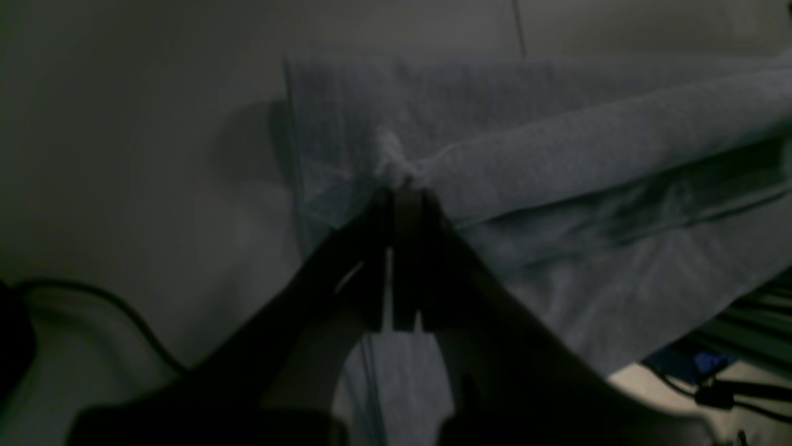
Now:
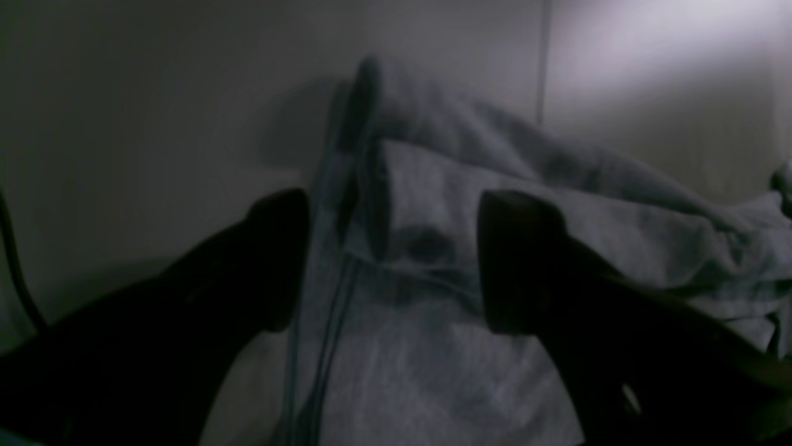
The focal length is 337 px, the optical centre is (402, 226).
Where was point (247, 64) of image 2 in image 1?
[254, 136]
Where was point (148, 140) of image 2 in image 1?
[209, 223]
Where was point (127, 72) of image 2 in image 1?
[176, 179]
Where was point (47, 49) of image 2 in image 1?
[121, 185]
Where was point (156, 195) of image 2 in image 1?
[229, 261]
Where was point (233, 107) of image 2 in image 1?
[257, 174]
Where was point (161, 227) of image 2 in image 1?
[242, 282]
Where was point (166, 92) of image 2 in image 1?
[207, 183]
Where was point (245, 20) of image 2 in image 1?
[240, 101]
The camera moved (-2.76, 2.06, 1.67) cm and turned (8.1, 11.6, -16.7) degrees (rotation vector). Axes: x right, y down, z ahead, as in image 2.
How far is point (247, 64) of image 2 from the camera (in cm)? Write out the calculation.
In image 1: (254, 136)
Lens distortion: small
Without the rotation = (254, 136) rotated by (-8.1, -11.6, 16.7) degrees = (201, 127)
Disparity in y = 127 - 64 = 63 px
Pixels from centre = 127 - 226 = -99 px
Depth = (focal length * move down - pixels from centre * move ahead) / disparity = (337 * 2.06 - (-99) * 1.67) / 63 = (694.22 - (-165.33)) / 63 = 859.55 / 63 = 13.6 cm
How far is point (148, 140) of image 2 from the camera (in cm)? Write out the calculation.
In image 1: (209, 223)
Lens distortion: small
Without the rotation = (209, 223) rotated by (-8.1, -11.6, 16.7) degrees = (110, 199)
Disparity in y = 199 - 140 = 59 px
Pixels from centre = 199 - 226 = -27 px
Depth = (focal length * move down - pixels from centre * move ahead) / disparity = (337 * 2.06 - (-27) * 1.67) / 59 = (694.22 - (-45.09)) / 59 = 739.31 / 59 = 12.5 cm
